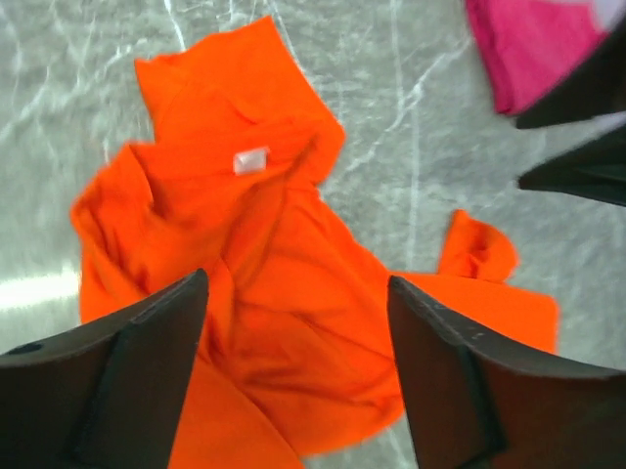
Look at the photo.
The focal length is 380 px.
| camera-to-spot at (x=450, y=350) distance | 0.08 metres |
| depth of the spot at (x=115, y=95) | 0.31 metres |
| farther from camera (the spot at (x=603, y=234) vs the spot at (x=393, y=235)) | the spot at (x=603, y=234) |
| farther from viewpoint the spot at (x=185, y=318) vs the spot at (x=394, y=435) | the spot at (x=394, y=435) |
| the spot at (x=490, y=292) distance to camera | 0.41 metres |
